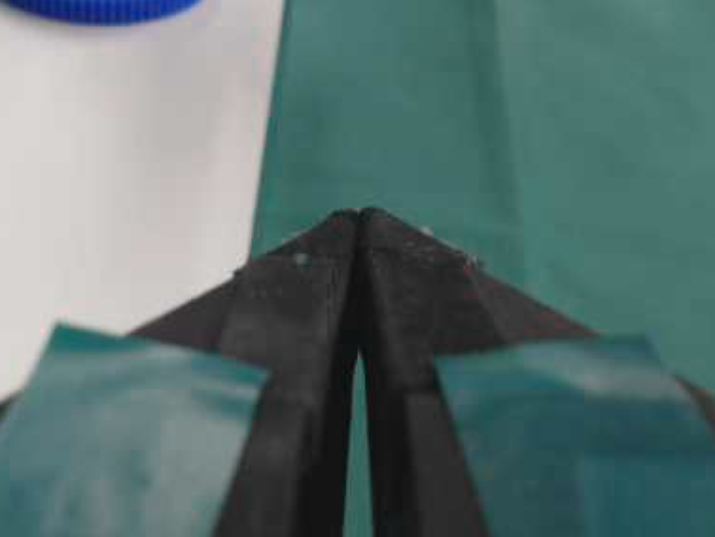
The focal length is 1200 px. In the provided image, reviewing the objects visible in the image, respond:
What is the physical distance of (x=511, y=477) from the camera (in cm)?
7.7

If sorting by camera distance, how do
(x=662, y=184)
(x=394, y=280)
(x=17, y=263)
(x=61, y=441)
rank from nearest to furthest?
(x=61, y=441) < (x=394, y=280) < (x=17, y=263) < (x=662, y=184)

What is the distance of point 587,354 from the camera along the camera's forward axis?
91mm

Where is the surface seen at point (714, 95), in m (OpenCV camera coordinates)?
(0.190, -0.092, 0.644)

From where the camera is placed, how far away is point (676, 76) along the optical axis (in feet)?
2.137

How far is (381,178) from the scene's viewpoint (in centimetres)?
53.6

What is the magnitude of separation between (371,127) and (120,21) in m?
0.141

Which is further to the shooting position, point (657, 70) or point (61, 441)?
point (657, 70)

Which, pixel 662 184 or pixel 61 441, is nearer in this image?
pixel 61 441

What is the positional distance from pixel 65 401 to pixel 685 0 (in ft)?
2.292

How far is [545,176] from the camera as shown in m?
0.560

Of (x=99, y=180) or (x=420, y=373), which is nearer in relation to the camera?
(x=420, y=373)

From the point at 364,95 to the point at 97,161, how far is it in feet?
0.467

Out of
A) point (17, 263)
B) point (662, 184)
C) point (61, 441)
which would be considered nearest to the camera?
point (61, 441)

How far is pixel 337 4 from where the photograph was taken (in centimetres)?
64.9

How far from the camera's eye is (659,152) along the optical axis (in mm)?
593

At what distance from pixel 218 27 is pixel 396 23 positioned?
0.099m

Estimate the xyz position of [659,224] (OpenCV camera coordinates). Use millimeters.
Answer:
(136, -20, 548)

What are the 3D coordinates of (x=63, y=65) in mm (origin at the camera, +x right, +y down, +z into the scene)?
(-139, -96, 562)

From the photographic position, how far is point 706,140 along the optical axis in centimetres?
60.8

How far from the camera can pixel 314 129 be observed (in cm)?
55.7

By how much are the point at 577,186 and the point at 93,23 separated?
251 mm

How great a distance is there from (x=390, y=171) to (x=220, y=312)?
435 mm
